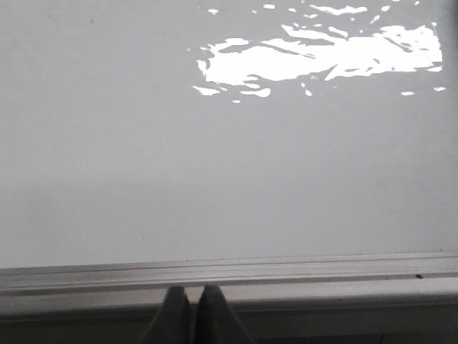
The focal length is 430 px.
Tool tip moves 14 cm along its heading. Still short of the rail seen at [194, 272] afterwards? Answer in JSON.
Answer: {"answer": false}
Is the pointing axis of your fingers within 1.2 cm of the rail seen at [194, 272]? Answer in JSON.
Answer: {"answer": false}
